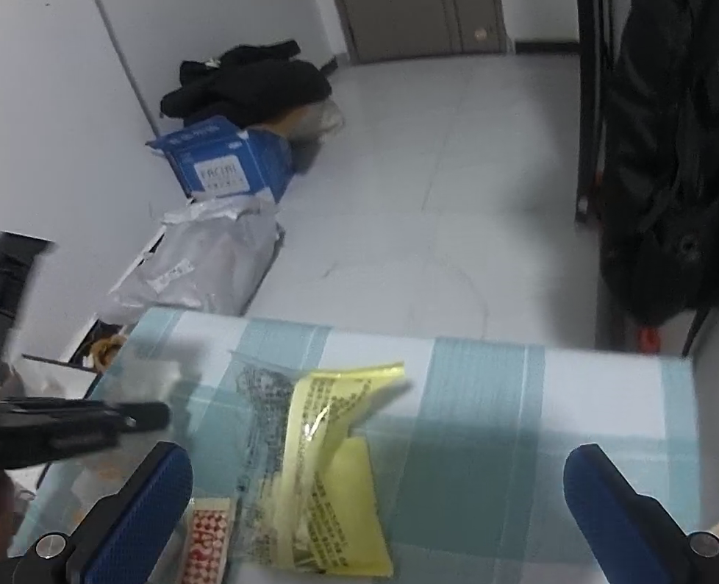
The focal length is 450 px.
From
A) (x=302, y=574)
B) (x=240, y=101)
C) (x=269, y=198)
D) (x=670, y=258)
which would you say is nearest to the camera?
(x=302, y=574)

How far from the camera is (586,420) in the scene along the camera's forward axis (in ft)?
0.734

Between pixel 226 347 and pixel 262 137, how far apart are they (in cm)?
104.3

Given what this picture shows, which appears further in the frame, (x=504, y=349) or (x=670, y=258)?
(x=670, y=258)

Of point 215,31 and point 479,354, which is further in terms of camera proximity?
point 215,31

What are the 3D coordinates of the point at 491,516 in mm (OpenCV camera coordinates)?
(67, 114, 204)

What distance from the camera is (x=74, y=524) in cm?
25.2

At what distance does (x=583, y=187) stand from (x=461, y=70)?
4.254ft

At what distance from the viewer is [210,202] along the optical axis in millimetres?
1238

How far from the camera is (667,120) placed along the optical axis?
26.8 cm

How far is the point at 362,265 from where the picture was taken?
104.8 centimetres

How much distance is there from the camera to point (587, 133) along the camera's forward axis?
0.793 meters

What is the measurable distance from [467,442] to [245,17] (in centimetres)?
184.0

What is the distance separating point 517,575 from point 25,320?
109.1 cm

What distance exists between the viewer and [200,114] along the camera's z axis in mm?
1123

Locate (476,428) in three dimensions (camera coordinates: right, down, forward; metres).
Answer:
(0.065, 0.076, 0.241)

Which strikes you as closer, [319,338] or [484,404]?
[484,404]

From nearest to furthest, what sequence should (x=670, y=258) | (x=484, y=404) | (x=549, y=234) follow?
(x=484, y=404)
(x=670, y=258)
(x=549, y=234)

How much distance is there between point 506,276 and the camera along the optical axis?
91.1 centimetres

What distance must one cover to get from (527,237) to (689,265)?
27.66 inches

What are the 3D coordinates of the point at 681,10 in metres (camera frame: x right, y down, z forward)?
(0.212, -0.196, 0.204)

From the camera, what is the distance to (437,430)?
247mm

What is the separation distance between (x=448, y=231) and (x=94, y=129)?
95.6 centimetres
